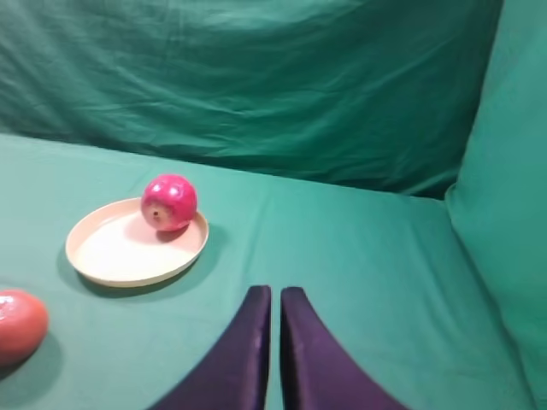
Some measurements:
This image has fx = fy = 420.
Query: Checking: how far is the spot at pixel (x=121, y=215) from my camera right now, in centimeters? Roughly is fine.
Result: Approximately 53cm.
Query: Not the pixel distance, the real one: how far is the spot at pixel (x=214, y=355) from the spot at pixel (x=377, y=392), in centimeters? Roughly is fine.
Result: My estimate is 3cm.
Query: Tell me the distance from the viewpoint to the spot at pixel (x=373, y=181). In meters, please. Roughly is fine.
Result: Maybe 0.69m.
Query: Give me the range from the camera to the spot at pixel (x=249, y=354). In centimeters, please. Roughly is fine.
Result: About 8cm from the camera.
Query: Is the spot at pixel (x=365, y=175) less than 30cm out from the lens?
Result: nope
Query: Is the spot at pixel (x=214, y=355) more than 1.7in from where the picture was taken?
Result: yep
